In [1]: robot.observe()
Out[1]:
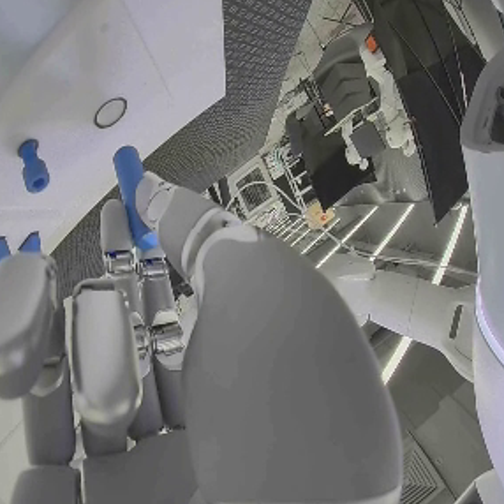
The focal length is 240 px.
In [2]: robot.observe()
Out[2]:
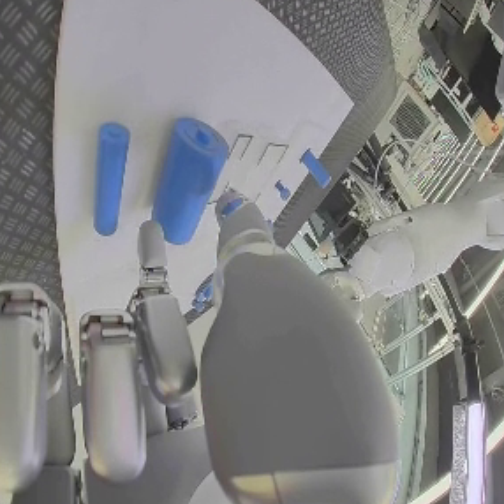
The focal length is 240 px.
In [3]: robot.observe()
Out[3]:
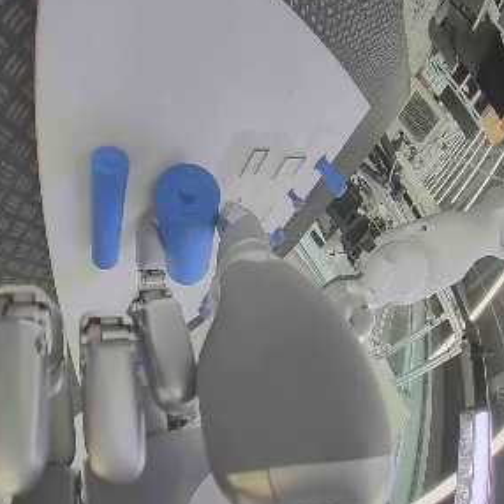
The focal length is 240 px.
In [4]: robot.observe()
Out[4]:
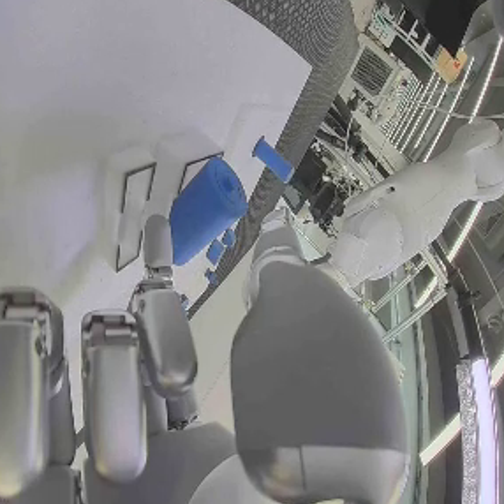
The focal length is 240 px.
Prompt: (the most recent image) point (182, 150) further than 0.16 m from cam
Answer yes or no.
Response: No

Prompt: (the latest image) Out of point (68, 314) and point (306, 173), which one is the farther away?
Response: Point (306, 173) is more distant.

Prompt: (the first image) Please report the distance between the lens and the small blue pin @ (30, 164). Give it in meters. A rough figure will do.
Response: Approximately 0.08 m.

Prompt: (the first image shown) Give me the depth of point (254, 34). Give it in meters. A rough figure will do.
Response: About 0.16 m from the camera.

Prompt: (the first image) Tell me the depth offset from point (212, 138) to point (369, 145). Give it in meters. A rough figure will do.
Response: By about 1.89 m.

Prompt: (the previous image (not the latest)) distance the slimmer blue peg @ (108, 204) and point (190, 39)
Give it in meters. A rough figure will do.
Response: About 0.06 m.

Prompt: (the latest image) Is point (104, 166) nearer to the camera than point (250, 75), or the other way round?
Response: Pretty sure it's point (104, 166).

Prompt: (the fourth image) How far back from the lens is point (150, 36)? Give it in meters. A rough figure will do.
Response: Its depth is about 0.07 m.

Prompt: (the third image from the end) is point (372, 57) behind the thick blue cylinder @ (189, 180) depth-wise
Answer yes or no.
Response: Yes

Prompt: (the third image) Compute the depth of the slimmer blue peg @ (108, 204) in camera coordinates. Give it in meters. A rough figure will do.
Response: The camera is 0.08 m from the slimmer blue peg @ (108, 204).

